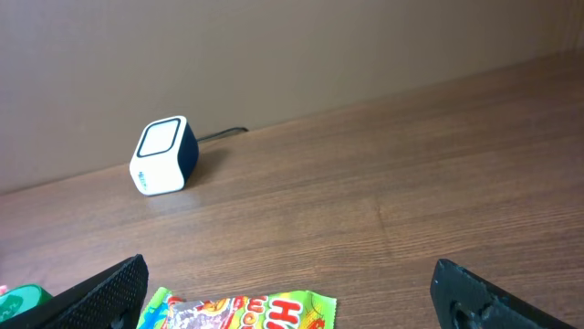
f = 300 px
**Question:** by how far is the green-lidded jar above or below the gripper axis in the wrist cam image
**Answer:** 0.128 meters down

**Question:** Please report the up or down distance, in the wrist camera image, between the gripper's pointing line and the green snack bag located at (298, 310).
**Answer:** 0.134 meters down

**Question:** In order to align with the green-lidded jar, should the arm translate left or right?
**Answer:** left

**Question:** How far is the green-lidded jar from where the picture was taken?
**Answer:** 0.240 meters

**Question:** How far must the arm move sideways so the gripper is aligned with the green snack bag located at (298, 310)?
**Answer:** 0.007 meters right

